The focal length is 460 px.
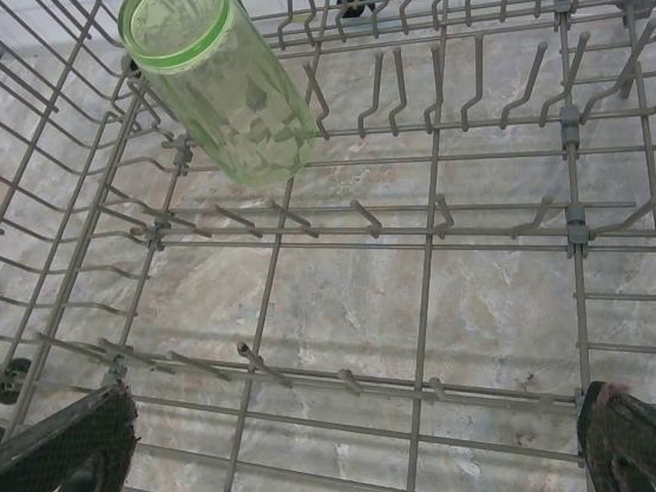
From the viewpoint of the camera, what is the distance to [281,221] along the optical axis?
0.38 meters

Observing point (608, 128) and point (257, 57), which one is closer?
point (257, 57)

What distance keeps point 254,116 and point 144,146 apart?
0.810 ft

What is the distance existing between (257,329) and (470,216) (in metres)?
0.18

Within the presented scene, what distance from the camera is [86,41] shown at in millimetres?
601

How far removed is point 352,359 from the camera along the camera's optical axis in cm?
31.9

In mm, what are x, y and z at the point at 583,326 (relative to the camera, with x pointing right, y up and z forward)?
(150, -47, 264)

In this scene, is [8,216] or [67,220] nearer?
[67,220]

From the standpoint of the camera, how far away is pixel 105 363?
1.230ft

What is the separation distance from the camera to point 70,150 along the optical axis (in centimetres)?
51.3

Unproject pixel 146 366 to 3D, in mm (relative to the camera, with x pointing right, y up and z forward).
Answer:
(-140, -93, 363)

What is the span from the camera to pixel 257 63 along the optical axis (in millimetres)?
257

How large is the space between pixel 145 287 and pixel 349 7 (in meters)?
0.34

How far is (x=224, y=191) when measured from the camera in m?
0.42

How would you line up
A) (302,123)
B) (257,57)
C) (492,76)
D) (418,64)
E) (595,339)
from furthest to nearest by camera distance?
(418,64), (492,76), (302,123), (595,339), (257,57)

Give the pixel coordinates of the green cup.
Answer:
[224,76]

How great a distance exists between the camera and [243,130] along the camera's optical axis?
281 mm

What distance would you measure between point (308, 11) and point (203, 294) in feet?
1.04
